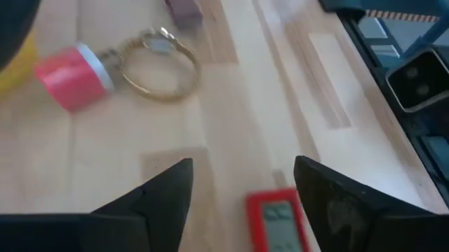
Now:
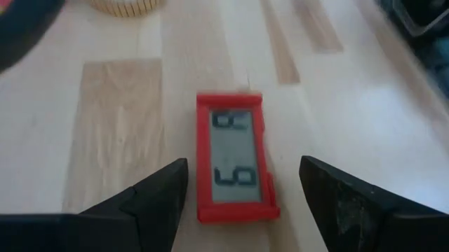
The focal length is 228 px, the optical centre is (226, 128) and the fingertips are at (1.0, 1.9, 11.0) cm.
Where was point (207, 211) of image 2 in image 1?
out of view
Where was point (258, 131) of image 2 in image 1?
[299, 221]
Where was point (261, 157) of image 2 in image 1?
[304, 243]
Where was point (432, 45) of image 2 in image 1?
[415, 121]
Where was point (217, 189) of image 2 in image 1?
out of view
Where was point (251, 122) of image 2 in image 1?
[292, 212]
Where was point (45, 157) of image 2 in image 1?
out of view
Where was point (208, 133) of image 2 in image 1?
[262, 227]
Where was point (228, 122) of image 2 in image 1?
[275, 215]
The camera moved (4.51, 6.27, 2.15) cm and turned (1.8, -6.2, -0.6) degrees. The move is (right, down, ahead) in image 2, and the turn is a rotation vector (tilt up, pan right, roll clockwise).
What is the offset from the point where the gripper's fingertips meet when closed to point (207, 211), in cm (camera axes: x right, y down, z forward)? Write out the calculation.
Match in image 1: out of view, so can't triangulate
Depth by eye ~ 9.4 cm
Right of the camera = (x - centre x) * depth / focal length = (207 - 226) * 9.4 / 228 = -0.8 cm
Down from the camera = (y - centre y) * depth / focal length = (211 - 128) * 9.4 / 228 = 3.4 cm
From the fingertips = (right, down, depth) - fingertips = (-0.8, 3.4, 9.4) - (1.0, 1.9, 11.0) = (-1.8, 1.5, -1.6) cm
Between the fingers? yes
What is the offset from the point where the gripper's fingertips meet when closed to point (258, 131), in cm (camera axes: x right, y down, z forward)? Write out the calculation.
Match in image 1: (299, 221)
Lens distortion: small
Corrected for the turn = (299, 221) rotated by (-1.8, 6.2, 0.6) degrees = (327, 235)
Shift in y = 235 - 131 = 104 px
Pixels from centre = 235 - 128 = 107 px
Depth = (focal length * move down - pixels from centre * move ahead) / shift = (228 * 6.27 - 107 * 2.15) / 104 = (1429.56 - 230.05) / 104 = 1199.51 / 104 = 11.5 cm
Right of the camera = (x - centre x) * depth / focal length = (258 - 226) * 11.5 / 228 = 1.6 cm
Down from the camera = (y - centre y) * depth / focal length = (131 - 128) * 11.5 / 228 = 0.2 cm
From the fingertips = (right, down, depth) - fingertips = (1.6, 0.2, 11.5) - (1.0, 1.9, 11.0) = (0.6, -1.7, 0.5) cm
Between the fingers? maybe
